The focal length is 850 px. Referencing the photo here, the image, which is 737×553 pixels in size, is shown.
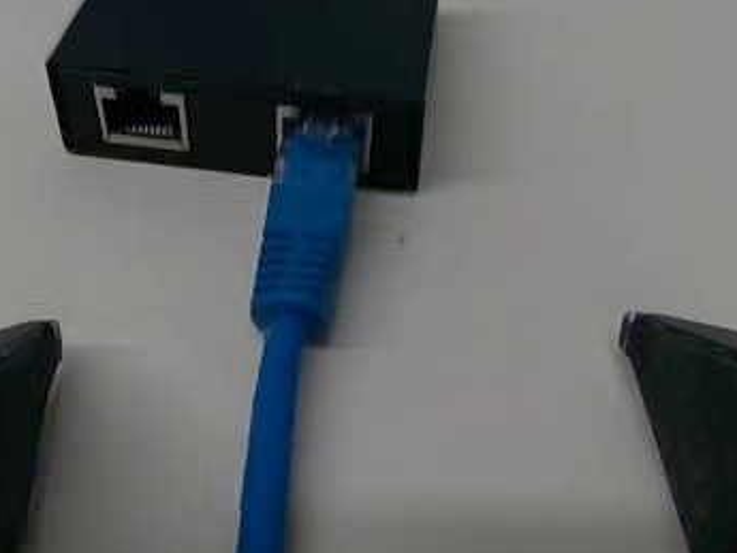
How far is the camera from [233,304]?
0.115 metres

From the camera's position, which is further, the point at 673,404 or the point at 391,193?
the point at 391,193

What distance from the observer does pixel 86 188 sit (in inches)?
5.03

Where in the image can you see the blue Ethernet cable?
(287, 400)

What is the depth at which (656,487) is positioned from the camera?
103mm

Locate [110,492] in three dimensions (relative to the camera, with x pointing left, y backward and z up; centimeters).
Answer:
(3.0, -9.5, -2.5)

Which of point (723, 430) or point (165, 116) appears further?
point (165, 116)

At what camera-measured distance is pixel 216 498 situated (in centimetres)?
9.6

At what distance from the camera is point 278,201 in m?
0.112

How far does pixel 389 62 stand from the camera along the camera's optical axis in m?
0.122

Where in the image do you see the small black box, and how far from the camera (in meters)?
[251, 26], 0.127 meters

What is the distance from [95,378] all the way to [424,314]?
44 millimetres

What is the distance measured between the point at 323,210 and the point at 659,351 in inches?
1.73

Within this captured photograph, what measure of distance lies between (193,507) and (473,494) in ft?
0.106

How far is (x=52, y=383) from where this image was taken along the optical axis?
100 millimetres

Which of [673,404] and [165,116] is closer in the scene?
[673,404]

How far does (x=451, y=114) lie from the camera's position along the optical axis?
14.5 centimetres

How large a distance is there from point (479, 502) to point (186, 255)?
5.3cm

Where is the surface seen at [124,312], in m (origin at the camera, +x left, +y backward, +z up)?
(0.033, -0.112, -0.005)
